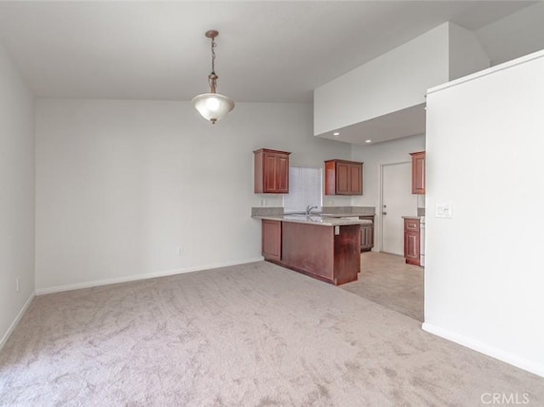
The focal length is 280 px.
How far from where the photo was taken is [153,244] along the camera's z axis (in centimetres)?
433

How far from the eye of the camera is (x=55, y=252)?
3669 mm

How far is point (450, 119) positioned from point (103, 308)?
3.91m

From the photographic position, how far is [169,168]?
4446 mm

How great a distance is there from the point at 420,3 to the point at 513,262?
7.26 ft

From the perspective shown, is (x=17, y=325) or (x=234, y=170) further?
(x=234, y=170)

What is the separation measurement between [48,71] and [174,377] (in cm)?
329

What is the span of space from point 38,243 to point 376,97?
4.68 meters

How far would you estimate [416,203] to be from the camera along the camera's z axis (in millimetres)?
5928

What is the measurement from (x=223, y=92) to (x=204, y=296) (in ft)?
9.80

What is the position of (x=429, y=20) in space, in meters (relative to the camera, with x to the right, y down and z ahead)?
(1.47, -1.72, 2.74)

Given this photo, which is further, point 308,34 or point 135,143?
point 135,143

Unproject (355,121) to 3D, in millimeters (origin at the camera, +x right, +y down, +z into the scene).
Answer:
(1092, -1083, 3779)

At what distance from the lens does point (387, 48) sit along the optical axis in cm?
320

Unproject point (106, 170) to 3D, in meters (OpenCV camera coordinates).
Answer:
(-2.39, -0.47, 3.97)

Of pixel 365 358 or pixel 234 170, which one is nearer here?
pixel 365 358

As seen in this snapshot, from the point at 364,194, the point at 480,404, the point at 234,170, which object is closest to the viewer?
the point at 480,404

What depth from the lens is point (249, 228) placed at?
5.29m

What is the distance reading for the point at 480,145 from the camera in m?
2.30

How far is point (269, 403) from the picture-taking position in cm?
166

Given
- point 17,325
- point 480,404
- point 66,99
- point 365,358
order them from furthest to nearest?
point 66,99
point 17,325
point 365,358
point 480,404

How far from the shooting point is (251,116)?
17.2 feet

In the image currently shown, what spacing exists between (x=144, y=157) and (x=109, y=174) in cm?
56
